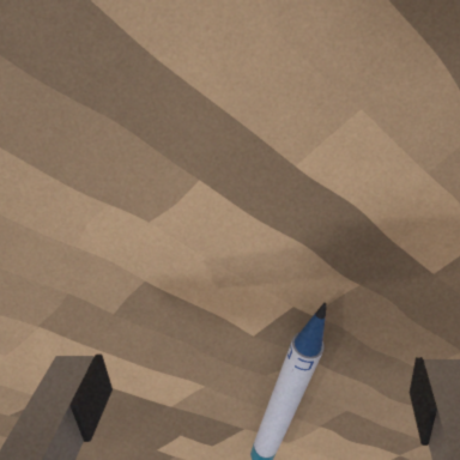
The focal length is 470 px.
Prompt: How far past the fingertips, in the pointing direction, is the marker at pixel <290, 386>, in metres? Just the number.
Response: 0.038

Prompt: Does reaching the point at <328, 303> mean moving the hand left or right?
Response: right

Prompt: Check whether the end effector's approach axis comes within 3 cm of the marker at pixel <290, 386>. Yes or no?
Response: No.

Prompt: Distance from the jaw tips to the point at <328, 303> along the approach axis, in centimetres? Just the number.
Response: 4.4

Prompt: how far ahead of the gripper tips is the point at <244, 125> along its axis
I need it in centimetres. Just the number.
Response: 2.7

